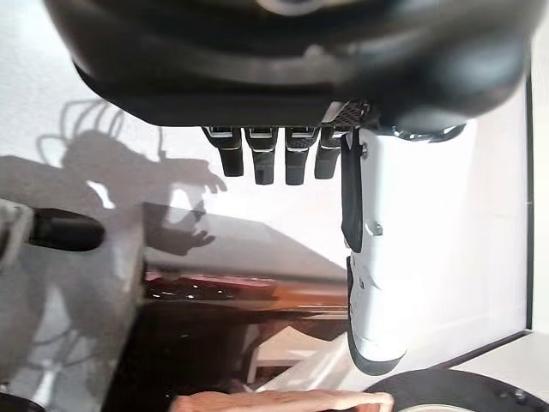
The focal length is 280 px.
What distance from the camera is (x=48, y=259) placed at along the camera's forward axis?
0.463 metres

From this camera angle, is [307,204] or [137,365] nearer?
[137,365]

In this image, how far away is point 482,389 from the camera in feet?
1.310

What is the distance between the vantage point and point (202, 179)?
1.966ft

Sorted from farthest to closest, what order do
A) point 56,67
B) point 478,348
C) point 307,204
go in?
1. point 478,348
2. point 307,204
3. point 56,67

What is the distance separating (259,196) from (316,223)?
0.603 ft

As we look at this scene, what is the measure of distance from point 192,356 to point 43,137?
45.1 cm

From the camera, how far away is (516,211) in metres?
1.298

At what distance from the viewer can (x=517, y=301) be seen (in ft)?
4.209

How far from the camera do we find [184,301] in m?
0.221

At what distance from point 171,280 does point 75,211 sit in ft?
1.258

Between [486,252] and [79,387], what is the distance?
1373mm

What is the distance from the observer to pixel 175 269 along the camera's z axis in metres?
0.229

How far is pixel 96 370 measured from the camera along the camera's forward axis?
0.487 meters

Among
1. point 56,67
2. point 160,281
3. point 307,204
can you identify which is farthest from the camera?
point 307,204

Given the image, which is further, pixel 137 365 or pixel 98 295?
pixel 98 295

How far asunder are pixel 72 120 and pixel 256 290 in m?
0.474

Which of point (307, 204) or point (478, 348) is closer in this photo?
point (307, 204)

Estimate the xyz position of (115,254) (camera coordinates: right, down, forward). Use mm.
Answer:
(-309, 95, 511)

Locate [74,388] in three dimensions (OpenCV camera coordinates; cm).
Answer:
(-35.6, 31.6, 46.9)

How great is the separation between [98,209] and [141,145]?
143 millimetres

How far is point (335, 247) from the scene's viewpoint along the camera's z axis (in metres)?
0.777

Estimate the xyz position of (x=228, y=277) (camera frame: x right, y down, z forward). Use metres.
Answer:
(-0.049, 0.067, 0.247)
